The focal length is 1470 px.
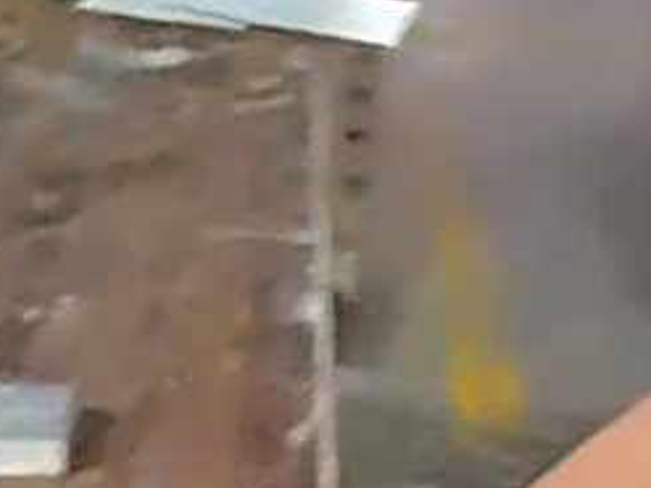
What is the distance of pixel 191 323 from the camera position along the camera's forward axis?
0.902 m

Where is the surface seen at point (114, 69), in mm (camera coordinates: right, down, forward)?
(-170, -140, 1177)

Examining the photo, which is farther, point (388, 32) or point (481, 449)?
point (388, 32)

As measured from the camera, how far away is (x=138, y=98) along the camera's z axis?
116.0 cm

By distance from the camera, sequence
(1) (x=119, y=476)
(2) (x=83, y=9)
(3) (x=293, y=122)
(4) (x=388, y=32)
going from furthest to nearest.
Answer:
(2) (x=83, y=9)
(4) (x=388, y=32)
(3) (x=293, y=122)
(1) (x=119, y=476)

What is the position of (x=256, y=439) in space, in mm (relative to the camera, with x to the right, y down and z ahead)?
(-37, 106, 798)

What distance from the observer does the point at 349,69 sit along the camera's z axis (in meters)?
2.541

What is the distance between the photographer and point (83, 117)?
1159mm

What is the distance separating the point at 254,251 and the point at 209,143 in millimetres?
203

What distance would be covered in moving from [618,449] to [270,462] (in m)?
0.434

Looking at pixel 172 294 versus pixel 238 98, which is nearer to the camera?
pixel 172 294

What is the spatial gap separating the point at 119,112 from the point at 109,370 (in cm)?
38.5

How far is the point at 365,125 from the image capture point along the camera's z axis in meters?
2.446

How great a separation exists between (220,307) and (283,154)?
0.211m

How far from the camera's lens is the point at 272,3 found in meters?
2.629

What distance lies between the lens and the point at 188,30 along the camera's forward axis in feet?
9.042

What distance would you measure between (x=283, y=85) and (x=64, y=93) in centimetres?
17.6

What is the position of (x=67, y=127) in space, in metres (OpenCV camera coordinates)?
(-0.203, -0.091, 1.146)

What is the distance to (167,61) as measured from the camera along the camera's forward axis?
1197mm

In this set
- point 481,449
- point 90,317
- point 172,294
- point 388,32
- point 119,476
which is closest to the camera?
point 119,476

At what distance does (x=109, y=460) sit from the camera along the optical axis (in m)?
0.763

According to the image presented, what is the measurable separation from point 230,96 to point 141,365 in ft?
1.245

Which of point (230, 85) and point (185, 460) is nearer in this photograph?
point (185, 460)
